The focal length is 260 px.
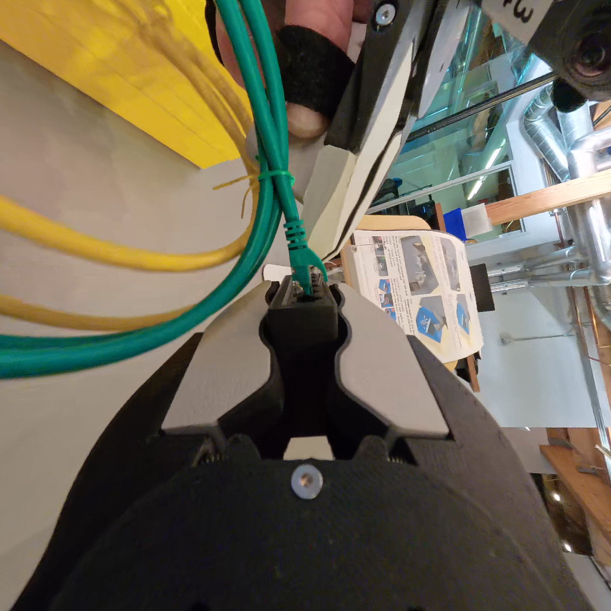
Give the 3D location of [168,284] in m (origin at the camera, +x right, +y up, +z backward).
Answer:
(-0.164, 0.025, -0.308)

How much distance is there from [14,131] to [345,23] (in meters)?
0.27

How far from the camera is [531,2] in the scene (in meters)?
0.11

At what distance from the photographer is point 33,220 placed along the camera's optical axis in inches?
3.12

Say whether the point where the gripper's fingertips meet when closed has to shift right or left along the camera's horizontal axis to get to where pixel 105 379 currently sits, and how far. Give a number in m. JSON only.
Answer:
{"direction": "left", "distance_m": 0.180}

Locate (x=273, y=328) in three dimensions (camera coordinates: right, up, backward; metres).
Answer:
(-0.011, -0.008, -0.090)

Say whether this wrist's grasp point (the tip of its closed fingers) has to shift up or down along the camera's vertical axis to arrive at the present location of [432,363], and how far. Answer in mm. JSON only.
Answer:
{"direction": "down", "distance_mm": 28}

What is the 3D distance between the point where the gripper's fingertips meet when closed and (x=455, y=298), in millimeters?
544

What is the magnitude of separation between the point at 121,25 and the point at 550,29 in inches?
11.30

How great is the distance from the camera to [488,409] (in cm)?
412.9

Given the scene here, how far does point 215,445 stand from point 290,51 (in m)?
0.13

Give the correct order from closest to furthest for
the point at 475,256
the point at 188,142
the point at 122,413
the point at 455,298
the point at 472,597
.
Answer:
the point at 472,597 → the point at 122,413 → the point at 188,142 → the point at 455,298 → the point at 475,256

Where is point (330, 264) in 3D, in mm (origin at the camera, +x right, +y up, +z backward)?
(59, 96, -601)

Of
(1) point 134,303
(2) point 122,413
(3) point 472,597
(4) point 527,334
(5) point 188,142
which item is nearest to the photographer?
(3) point 472,597

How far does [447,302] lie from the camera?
552mm

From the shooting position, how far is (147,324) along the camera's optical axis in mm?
114

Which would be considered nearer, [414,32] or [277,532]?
[277,532]

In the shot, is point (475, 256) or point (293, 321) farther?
point (475, 256)

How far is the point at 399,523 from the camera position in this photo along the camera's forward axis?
44 millimetres

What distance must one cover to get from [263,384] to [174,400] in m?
0.02

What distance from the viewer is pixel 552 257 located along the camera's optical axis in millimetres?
3042

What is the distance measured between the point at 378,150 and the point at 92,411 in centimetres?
28.5

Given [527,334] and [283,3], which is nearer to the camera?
[283,3]

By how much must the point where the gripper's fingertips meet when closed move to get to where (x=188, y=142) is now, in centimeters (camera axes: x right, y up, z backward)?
(-15.4, 20.3, -19.3)

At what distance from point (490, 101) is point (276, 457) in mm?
2138

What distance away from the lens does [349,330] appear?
0.306 feet

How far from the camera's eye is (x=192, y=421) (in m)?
0.06
